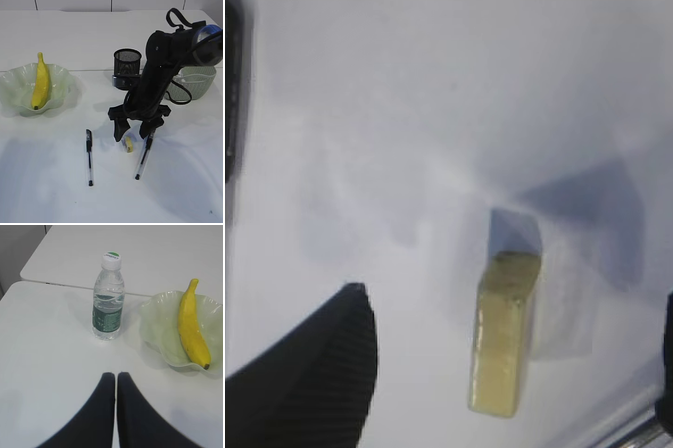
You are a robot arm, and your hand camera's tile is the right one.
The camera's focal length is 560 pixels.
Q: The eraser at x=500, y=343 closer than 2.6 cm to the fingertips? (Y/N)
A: Y.
